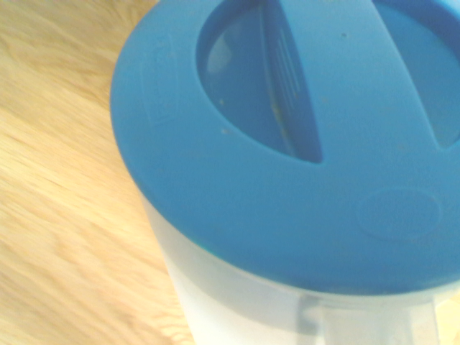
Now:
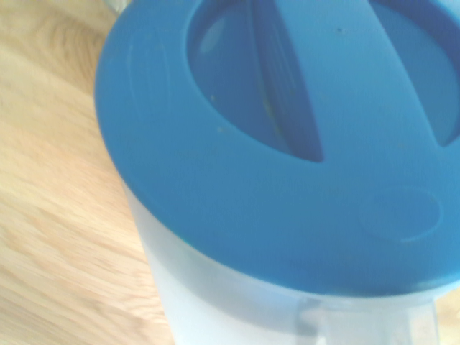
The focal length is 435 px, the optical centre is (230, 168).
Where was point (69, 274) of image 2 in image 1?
[107, 285]
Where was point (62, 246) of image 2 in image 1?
[105, 258]
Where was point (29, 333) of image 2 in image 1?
[61, 341]
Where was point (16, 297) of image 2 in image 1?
[55, 304]
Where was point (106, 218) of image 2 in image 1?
[148, 234]
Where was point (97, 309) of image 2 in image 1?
[129, 324]
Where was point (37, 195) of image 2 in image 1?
[89, 208]
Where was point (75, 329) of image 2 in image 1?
[106, 343]
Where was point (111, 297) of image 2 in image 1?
[144, 313]
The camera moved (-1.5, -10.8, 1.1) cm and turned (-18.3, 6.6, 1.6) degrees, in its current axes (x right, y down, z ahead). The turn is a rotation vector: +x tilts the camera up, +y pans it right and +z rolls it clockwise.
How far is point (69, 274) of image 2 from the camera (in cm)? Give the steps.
In image 1: (107, 285)
Lens distortion: small
Corrected for the turn = (107, 285) rotated by (18.3, -6.6, -1.6) degrees = (57, 149)
Parallax in y = 149 - 274 = -125 px
Pixels from centre = 149 - 168 = -19 px
Depth = (focal length * move down - pixels from centre * move ahead) / parallax = (435 * (-10.8) - (-19) * 1.1) / (-125) = (-4698 - (-20.9)) / (-125) = -4677.1 / (-125) = 37.4 cm
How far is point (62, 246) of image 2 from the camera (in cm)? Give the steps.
In image 1: (105, 258)
Lens distortion: small
Corrected for the turn = (105, 258) rotated by (18.3, -6.6, -1.6) degrees = (51, 122)
Parallax in y = 122 - 246 = -124 px
Pixels from centre = 122 - 168 = -46 px
Depth = (focal length * move down - pixels from centre * move ahead) / parallax = (435 * (-10.8) - (-46) * 1.1) / (-124) = (-4698 - (-50.6)) / (-124) = -4647.4 / (-124) = 37.5 cm
